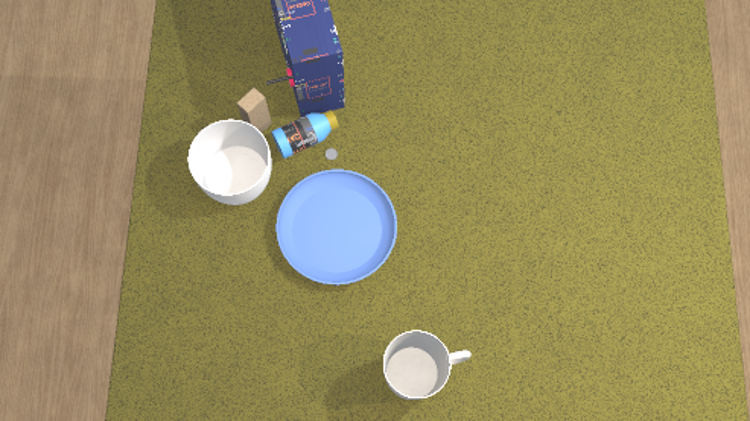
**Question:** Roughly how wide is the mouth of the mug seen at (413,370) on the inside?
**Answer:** approximately 3.4in

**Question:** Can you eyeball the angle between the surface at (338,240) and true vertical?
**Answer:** approximately 90°

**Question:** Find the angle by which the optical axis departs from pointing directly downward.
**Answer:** approximately 19°

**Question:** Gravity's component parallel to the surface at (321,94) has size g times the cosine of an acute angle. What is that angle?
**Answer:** approximately 0°

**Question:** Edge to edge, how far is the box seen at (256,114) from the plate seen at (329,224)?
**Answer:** approximately 4.3in

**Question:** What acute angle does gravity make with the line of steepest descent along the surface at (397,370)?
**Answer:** approximately 89°

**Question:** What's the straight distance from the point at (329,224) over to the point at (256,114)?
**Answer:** approximately 7.8in

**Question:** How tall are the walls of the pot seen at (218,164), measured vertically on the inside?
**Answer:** approximately 2.8in

